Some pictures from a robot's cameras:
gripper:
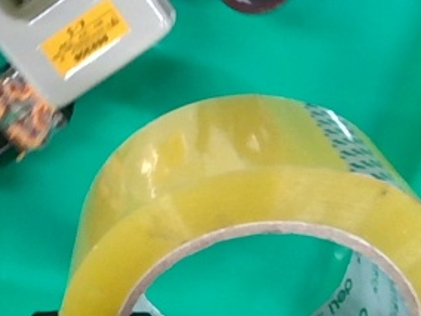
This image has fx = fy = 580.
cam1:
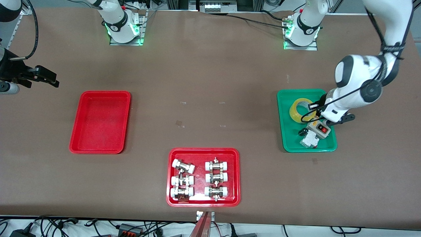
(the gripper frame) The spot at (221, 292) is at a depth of 307mm.
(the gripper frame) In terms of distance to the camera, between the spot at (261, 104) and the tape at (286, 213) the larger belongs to the spot at (261, 104).
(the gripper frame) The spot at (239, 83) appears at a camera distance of 261mm.
